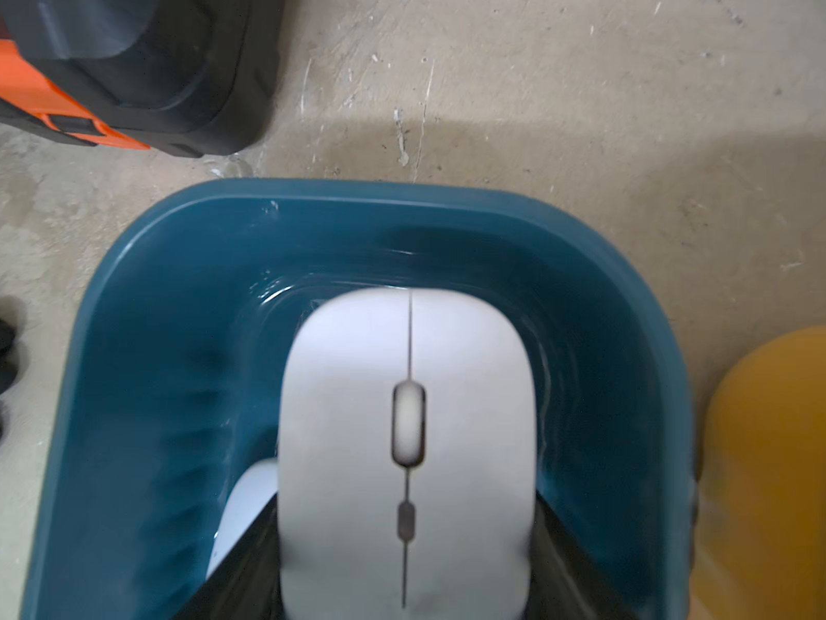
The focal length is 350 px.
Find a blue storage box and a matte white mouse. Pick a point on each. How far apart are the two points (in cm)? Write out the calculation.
Blue storage box: at (208, 285), depth: about 13.3 cm
Matte white mouse: at (408, 420), depth: about 7.2 cm
Offset in the image plane: about 8.0 cm
Depth offset = 13.3 - 7.2 = 6.1 cm
Total distance = sqrt(offset in the image plane^2 + depth offset^2) = sqrt(8.0^2 + 6.1^2) = 10.1 cm
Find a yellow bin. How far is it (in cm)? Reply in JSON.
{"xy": [800, 418], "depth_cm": 8.9}
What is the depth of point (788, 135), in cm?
13.5
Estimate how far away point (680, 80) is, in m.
0.144
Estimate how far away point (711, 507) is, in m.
0.108
